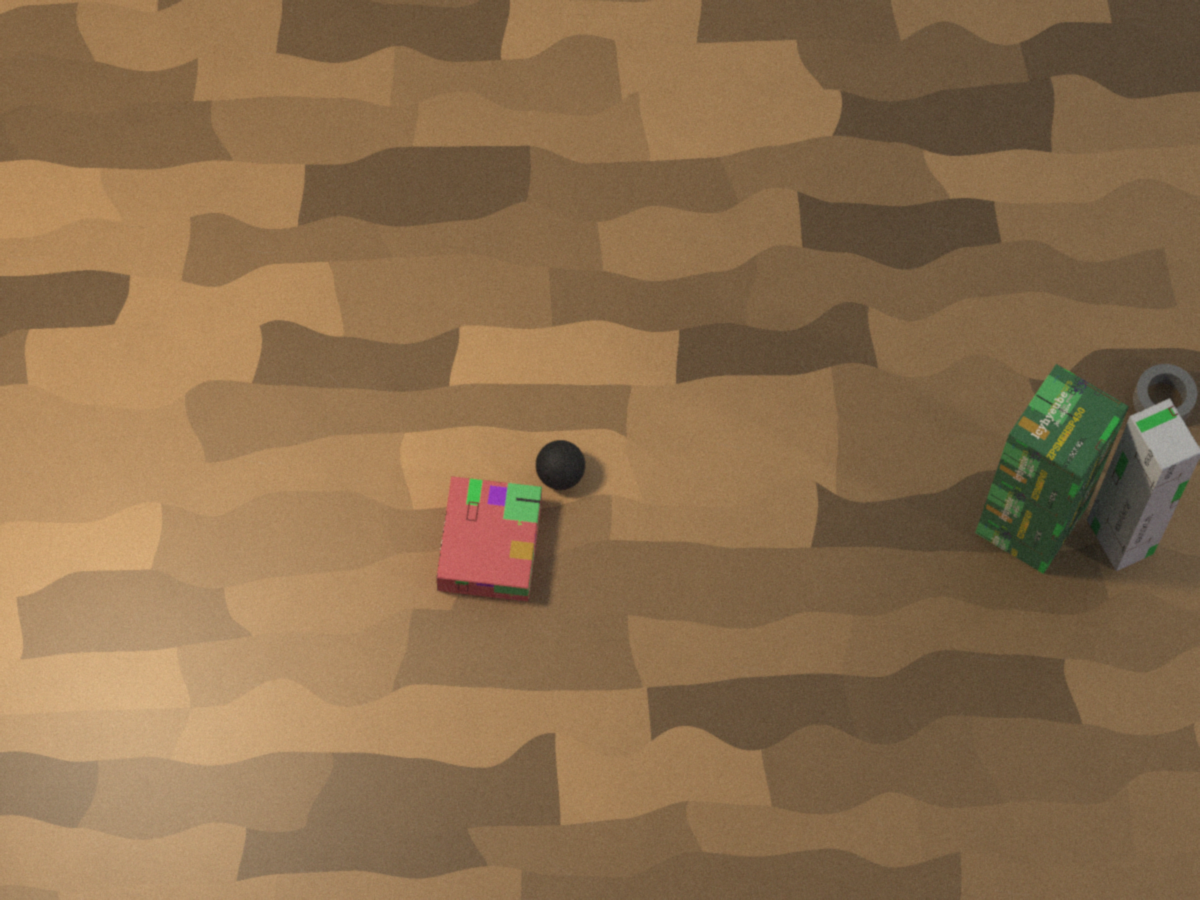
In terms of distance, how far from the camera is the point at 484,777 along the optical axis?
8.211 feet

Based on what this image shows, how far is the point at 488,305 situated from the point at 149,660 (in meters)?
0.40

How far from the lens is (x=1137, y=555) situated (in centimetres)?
257.0

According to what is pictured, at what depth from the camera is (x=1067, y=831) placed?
8.189ft

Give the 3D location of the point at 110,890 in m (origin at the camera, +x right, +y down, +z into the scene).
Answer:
(-0.368, 0.331, 2.461)

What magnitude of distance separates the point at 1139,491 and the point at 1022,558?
0.15m

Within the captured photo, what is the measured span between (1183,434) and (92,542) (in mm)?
848

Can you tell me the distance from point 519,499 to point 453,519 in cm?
5.4

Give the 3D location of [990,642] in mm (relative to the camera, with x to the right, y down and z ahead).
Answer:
(305, 150, 2556)

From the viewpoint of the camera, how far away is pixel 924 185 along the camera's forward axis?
2717 mm

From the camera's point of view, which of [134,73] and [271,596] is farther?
[134,73]

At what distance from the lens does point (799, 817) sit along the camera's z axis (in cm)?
249.6

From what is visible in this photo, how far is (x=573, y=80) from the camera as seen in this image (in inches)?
108.24

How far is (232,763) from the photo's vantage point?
2.50 metres

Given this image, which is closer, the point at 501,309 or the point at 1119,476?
the point at 1119,476

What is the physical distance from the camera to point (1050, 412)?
2422 mm
